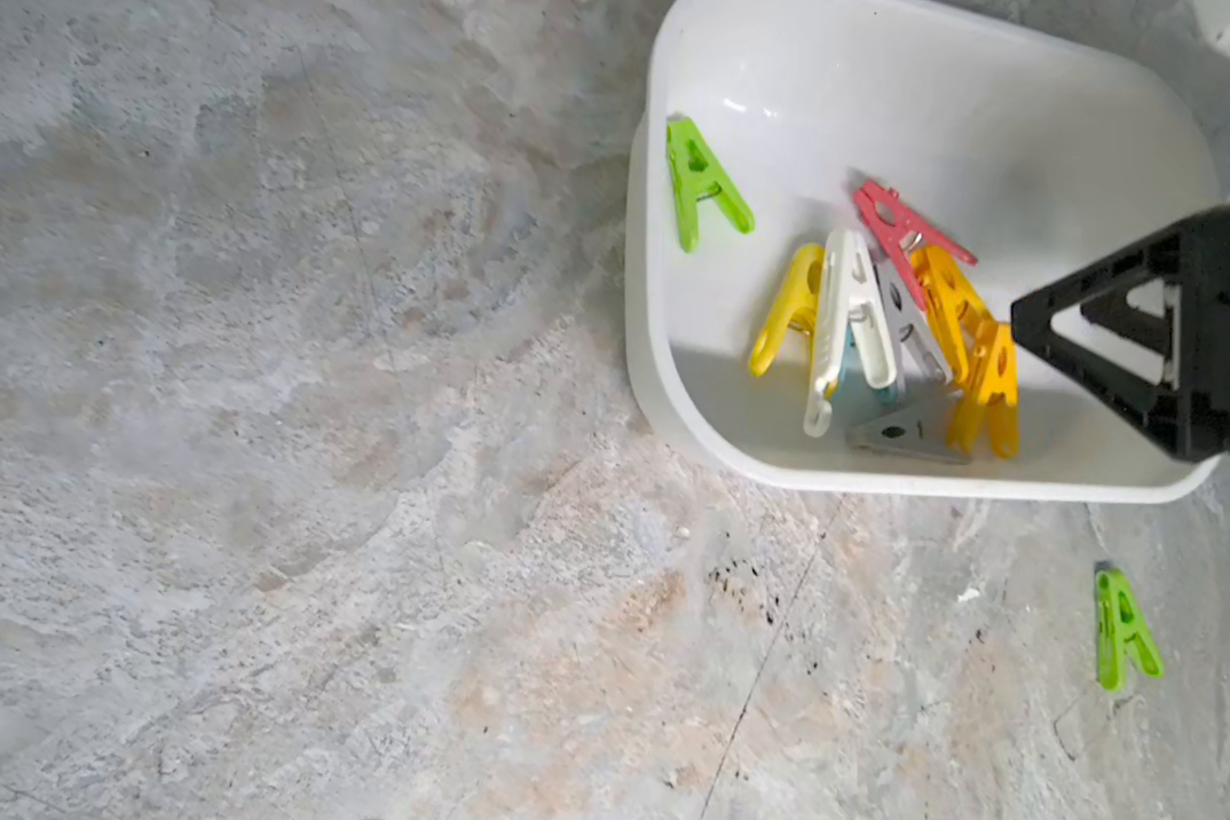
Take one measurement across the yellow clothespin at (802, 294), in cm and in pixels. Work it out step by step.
True span ≈ 5.2 cm
Edges: (772, 363), (823, 249)
Apparent span = √((823 − 772)² + (363 − 249)²) = 125 px
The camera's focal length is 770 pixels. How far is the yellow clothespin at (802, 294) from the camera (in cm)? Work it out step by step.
Depth = focal length × true span ÷ apparent span = 770 × 5.2 ÷ 125 = 32.0 cm
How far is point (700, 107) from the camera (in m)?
0.310
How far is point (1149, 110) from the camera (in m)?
0.326
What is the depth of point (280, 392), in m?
0.252
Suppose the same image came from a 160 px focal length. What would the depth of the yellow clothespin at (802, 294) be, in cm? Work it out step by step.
Depth = focal length × true span ÷ apparent span = 160 × 5.2 ÷ 125 = 6.7 cm
